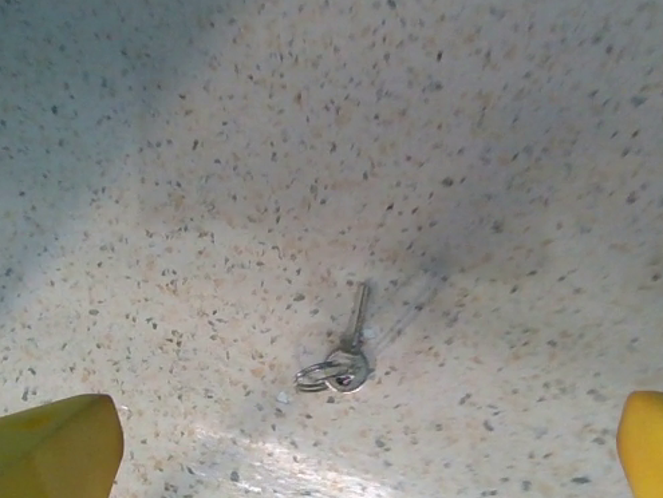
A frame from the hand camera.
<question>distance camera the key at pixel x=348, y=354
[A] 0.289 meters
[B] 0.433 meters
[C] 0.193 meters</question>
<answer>C</answer>
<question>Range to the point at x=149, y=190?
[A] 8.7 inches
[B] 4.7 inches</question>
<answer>A</answer>
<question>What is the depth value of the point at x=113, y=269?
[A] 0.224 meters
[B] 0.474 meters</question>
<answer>A</answer>
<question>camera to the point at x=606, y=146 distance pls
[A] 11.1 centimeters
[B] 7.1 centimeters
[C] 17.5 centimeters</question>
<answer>C</answer>
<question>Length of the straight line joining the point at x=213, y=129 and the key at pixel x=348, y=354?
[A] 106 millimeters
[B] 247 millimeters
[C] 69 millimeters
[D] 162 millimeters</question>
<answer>A</answer>
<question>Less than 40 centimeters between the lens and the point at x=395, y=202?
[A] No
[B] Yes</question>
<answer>B</answer>
